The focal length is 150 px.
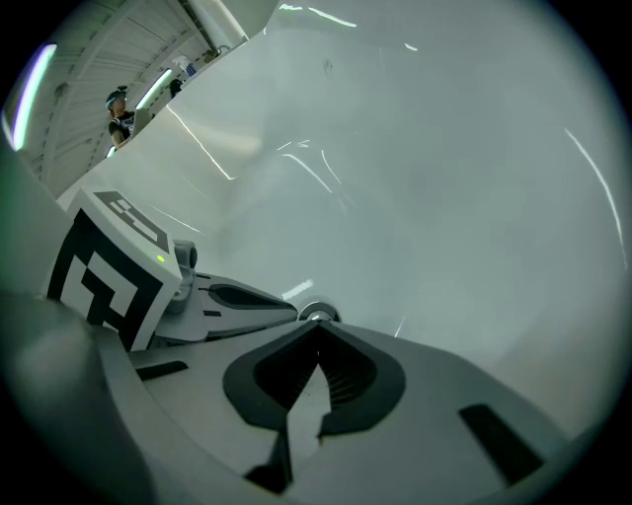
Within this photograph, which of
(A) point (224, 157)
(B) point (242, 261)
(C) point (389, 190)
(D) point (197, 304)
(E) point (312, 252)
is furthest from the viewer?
(A) point (224, 157)

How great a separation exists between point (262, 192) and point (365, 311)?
1.388ft

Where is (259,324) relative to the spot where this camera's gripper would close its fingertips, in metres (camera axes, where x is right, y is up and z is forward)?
(-0.040, -0.007, 0.003)

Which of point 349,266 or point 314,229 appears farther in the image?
point 314,229

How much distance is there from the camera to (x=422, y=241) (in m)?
0.16

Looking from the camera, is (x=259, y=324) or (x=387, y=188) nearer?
(x=259, y=324)

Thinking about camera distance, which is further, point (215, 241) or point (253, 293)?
point (215, 241)

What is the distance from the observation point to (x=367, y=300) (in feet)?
0.57

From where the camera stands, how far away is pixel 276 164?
1.546 ft

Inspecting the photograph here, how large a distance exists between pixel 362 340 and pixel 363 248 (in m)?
0.14

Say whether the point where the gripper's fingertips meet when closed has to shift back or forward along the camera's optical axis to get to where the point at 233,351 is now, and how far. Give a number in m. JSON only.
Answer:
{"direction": "back", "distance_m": 0.048}

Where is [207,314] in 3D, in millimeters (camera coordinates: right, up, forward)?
(-80, -46, 90)

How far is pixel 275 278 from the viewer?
263 millimetres

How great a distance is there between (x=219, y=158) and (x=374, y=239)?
73.0cm

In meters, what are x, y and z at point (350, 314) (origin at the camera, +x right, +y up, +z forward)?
(0.042, -0.081, 0.180)

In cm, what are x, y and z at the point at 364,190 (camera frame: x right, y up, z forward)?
(7.4, 9.4, 21.7)

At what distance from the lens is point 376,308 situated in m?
0.17

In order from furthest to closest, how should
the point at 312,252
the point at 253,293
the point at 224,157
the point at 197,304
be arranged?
the point at 224,157
the point at 312,252
the point at 253,293
the point at 197,304

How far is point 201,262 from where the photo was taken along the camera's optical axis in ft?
1.21

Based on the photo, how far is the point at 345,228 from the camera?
22.6 centimetres

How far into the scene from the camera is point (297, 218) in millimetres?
298

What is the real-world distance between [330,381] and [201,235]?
1.774 ft

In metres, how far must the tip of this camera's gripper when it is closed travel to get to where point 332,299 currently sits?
0.10

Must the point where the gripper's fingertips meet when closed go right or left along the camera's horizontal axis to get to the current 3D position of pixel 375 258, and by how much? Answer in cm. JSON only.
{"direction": "right", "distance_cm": 8.2}

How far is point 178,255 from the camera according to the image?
9.8 cm

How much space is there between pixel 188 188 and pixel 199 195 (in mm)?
69

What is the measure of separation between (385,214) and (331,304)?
0.14 meters
